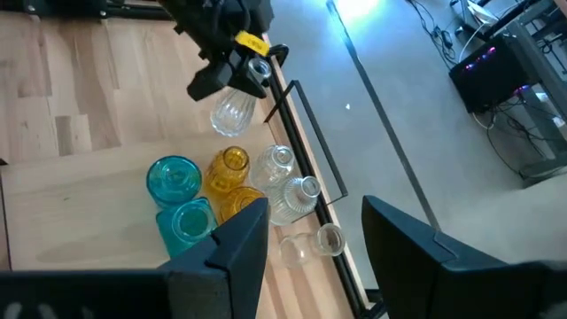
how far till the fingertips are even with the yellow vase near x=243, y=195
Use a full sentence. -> Looking down the gripper's axis, the fingertips are behind the yellow vase near x=243, y=195 by 25.5 cm.
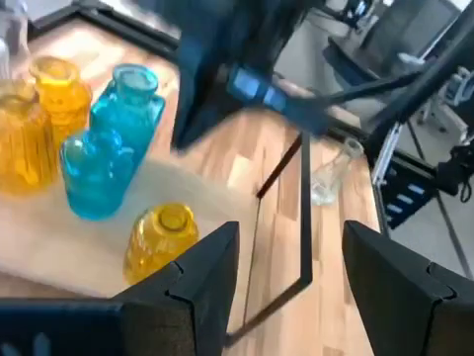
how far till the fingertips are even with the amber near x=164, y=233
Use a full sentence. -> Looking down the gripper's axis, the fingertips are behind the amber near x=164, y=233 by 14.3 cm.
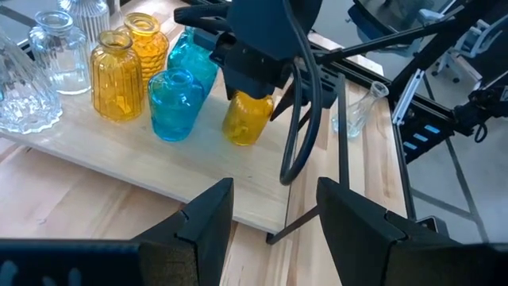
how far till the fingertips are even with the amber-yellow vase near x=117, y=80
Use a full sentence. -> Looking down the gripper's axis, the fingertips are behind the amber-yellow vase near x=117, y=80 by 22.0 cm.
